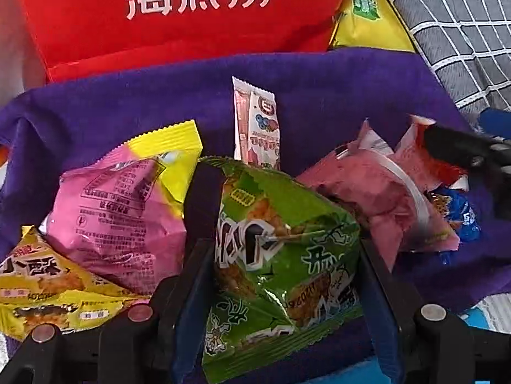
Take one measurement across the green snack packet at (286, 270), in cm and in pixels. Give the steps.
True size ≈ 4.4 cm
Endpoints: (214, 271), (355, 270)
Size in pixels = √((355 - 214)² + (271 - 270)²) = 141 px
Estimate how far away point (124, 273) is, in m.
0.127
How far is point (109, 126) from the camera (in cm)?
21.8
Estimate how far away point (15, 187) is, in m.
0.154
